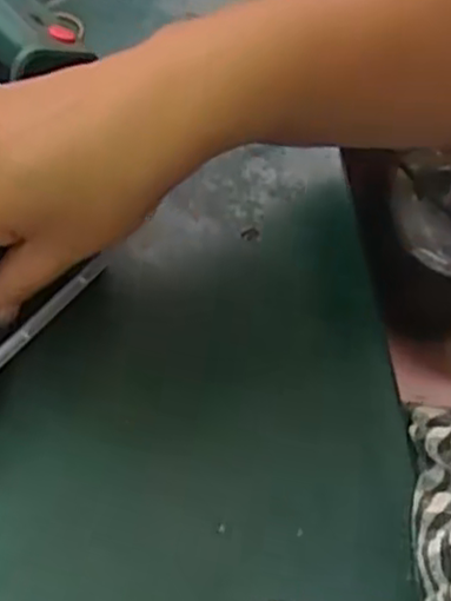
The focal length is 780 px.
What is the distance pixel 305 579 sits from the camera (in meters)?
0.272

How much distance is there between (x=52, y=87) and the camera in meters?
0.272

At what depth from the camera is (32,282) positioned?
288 millimetres

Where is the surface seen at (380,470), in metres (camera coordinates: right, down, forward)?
(0.057, 0.063, 0.300)

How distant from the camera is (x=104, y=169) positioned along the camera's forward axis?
25.4 cm

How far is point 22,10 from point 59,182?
0.137 metres

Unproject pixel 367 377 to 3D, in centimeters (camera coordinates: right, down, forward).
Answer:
(5.6, 3.0, 32.1)

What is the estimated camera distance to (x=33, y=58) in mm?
324

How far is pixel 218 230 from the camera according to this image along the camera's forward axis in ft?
1.154

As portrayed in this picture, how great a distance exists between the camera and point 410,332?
1.240 meters

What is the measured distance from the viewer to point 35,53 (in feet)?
1.061

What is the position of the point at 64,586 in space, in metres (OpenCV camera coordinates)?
(-0.054, 0.095, 0.260)

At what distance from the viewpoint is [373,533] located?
0.286 m
